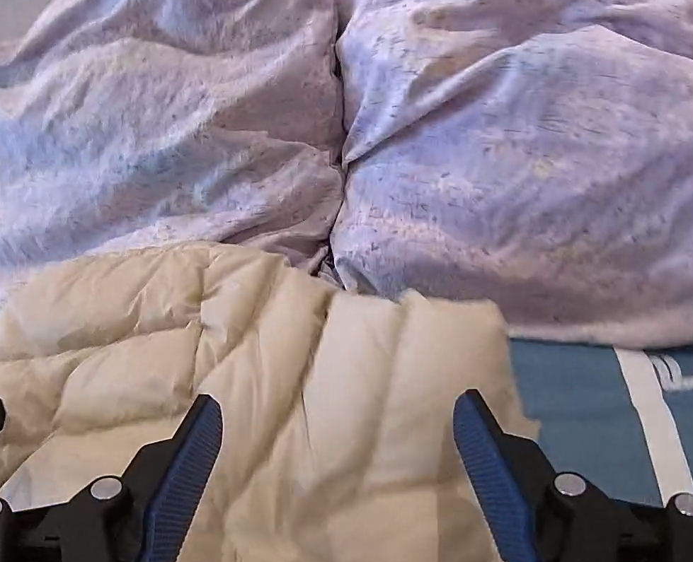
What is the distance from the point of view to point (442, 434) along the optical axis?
131 mm

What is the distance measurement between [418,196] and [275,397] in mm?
196

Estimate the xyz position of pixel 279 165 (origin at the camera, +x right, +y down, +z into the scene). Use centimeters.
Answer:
(-5.2, -9.0, 33.1)

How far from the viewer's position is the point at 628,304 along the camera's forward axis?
272 millimetres

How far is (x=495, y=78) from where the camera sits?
0.244 m

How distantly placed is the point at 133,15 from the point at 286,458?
348 mm

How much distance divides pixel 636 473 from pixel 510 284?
0.509 feet

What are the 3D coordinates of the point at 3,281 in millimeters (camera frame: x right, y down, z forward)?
(-372, -1, 369)

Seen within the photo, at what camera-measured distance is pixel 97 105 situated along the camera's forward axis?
29.9 cm

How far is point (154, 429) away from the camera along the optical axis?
15.4cm

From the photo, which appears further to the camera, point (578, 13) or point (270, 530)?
point (578, 13)

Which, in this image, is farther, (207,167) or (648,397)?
(207,167)

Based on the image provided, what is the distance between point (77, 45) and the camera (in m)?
0.293

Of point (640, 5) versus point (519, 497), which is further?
point (640, 5)

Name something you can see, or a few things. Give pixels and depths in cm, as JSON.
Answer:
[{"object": "bulky lilac duvet", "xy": [340, 126], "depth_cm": 34.4}]

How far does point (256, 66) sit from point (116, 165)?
0.139m

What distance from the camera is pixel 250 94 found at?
0.297 m

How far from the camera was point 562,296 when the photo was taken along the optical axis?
0.283 meters
